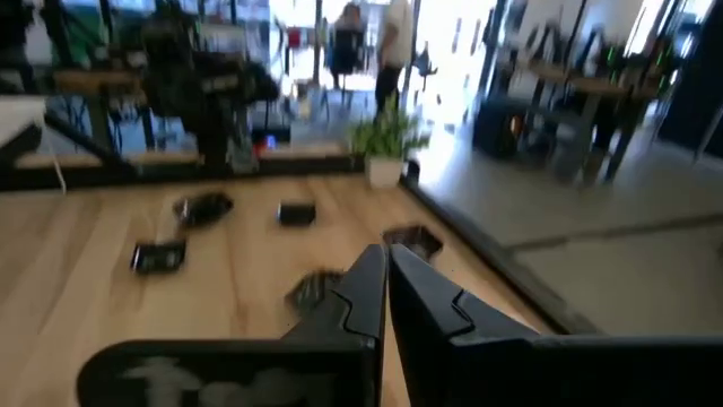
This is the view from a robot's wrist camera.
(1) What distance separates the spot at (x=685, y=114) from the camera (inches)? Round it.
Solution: That's 153 in.
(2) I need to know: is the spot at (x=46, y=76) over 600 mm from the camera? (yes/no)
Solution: yes
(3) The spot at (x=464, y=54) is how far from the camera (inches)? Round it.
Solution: Close to 179 in.
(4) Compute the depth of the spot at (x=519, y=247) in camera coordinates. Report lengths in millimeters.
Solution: Approximately 2239 mm.
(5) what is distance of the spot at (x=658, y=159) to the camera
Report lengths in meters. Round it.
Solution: That's 4.06 m.
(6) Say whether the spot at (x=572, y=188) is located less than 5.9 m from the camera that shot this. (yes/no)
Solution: yes
